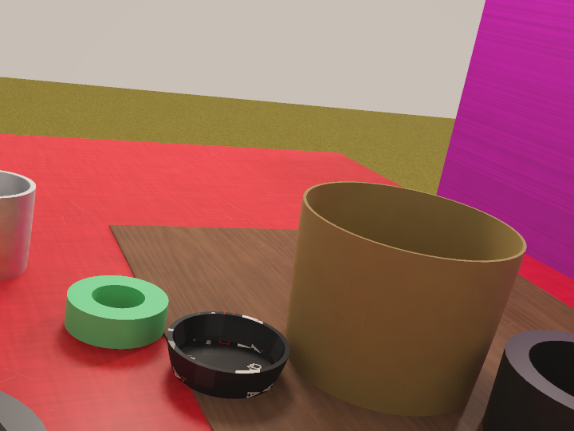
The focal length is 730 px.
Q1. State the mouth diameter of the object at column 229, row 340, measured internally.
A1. 65mm

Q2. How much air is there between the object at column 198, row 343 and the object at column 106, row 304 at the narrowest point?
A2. 12mm

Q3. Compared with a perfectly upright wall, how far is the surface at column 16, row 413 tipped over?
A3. 90°

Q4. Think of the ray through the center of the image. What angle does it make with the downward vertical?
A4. 72°

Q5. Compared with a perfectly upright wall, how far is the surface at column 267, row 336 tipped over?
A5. 12°

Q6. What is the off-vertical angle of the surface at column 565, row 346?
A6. 0°

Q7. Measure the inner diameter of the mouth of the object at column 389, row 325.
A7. 130mm

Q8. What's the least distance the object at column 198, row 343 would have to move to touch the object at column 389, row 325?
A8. 7mm

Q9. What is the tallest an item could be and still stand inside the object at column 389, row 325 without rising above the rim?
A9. 90mm

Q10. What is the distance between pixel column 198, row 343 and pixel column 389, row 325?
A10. 121mm

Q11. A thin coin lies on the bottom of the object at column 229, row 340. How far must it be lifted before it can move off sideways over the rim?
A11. 16mm

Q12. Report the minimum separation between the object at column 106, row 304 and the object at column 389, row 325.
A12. 74mm

